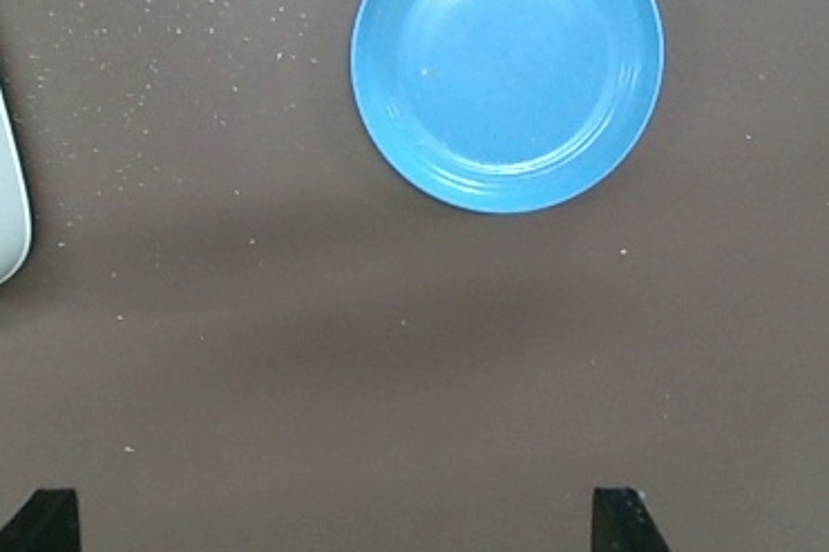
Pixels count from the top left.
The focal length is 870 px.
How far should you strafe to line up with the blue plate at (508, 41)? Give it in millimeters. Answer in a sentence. Measured sideways from the fingers, the position of the blue plate at (508, 41) is 83 mm right.
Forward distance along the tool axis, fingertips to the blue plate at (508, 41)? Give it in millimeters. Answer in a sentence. Ignoring sideways offset, the blue plate at (508, 41) is ahead of the fingertips along the gripper's pointing direction by 407 mm.
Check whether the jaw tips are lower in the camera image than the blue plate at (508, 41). Yes.
